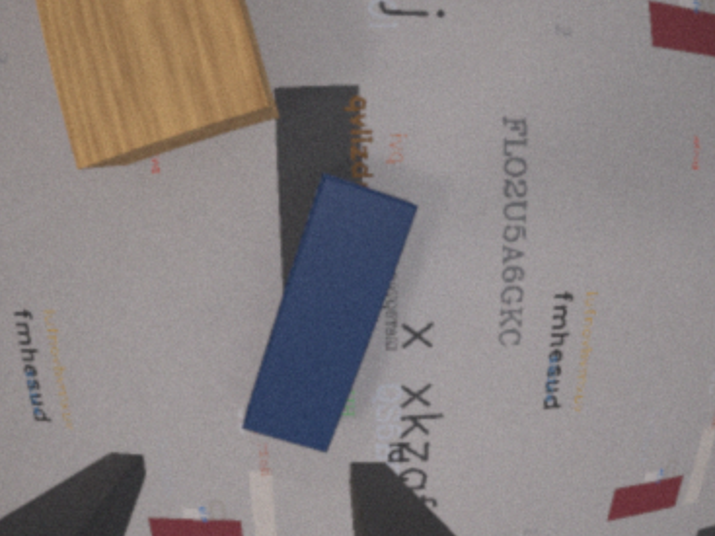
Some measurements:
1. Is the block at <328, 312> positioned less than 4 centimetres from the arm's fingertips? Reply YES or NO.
NO
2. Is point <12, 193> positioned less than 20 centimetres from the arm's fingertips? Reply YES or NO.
YES
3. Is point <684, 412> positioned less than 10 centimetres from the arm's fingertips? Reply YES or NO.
NO
